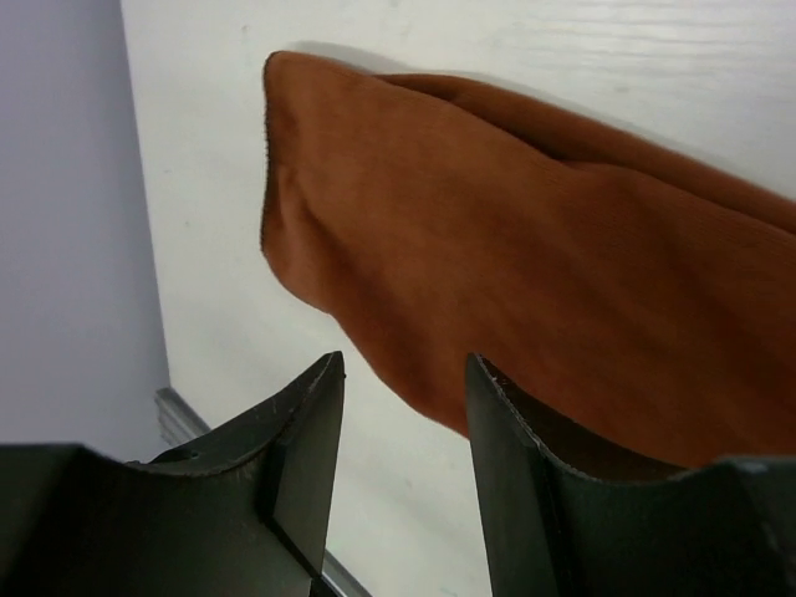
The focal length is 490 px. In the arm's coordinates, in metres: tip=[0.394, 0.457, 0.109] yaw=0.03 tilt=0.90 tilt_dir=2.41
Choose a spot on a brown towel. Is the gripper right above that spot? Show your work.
Brown towel: at (460, 217)
Where the gripper would land: (533, 306)
Gap right in the image ≈ -0.035 m
Gap up in the image ≈ 0.034 m
Image right, in the arm's axes = (cos(yaw), sin(yaw)) = (cos(0.03), sin(0.03)) = (1.000, 0.030)
Image up, in the arm's axes = (-sin(yaw), cos(yaw)) = (-0.030, 1.000)
Move = gap right × image right + gap up × image up = -0.035 × (1.000, 0.030) + 0.034 × (-0.030, 1.000) = (-0.036, 0.033) m
New position = tip + move = (0.394, 0.457) + (-0.036, 0.033) = (0.358, 0.490) m
Distance to move = √((-0.036)² + 0.033²) = 0.049 m
Lined up (within 0.02 m)? 0.049 ≥ 0.02, so no
